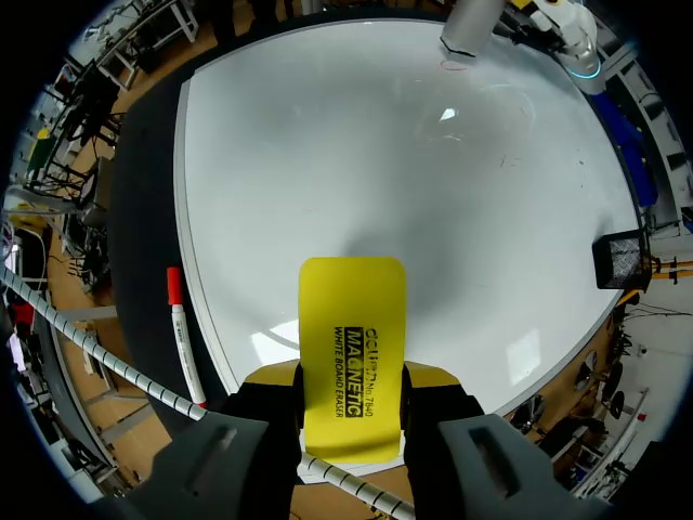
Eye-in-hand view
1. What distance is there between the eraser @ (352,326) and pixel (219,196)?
About 178 millimeters apart.
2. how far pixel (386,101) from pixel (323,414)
Best guess: 265 millimeters.
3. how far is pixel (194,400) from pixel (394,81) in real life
The distance is about 411 millimeters.
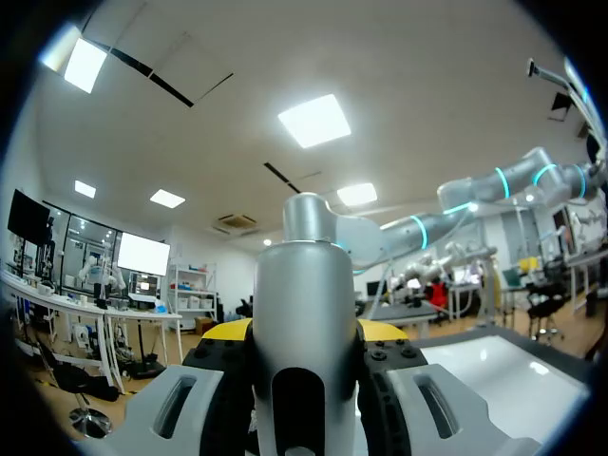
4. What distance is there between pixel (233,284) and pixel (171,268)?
About 1815 millimeters apart.
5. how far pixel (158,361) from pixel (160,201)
Best guess: 2806 millimeters.
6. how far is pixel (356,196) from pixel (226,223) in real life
The distance is about 2929 millimeters.
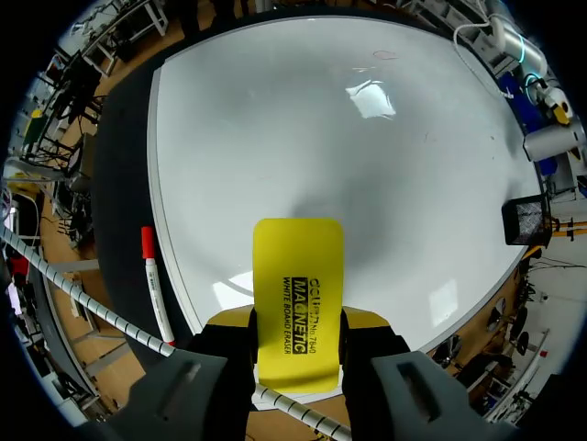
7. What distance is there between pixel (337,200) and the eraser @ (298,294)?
About 117 millimeters apart.
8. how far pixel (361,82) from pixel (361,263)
Best guess: 226 millimeters.
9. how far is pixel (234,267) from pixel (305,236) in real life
The distance is about 112 millimeters.
